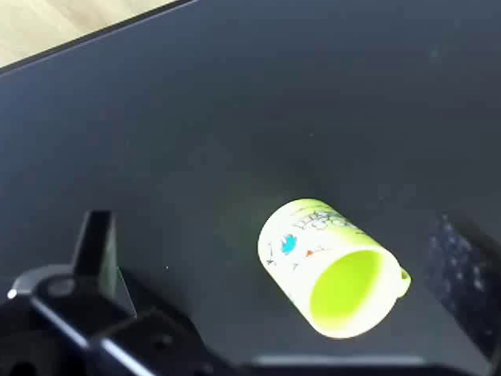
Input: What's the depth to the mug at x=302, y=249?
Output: approximately 48.1cm
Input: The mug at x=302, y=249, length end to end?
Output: approximately 12.7cm
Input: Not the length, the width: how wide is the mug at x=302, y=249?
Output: approximately 8.3cm
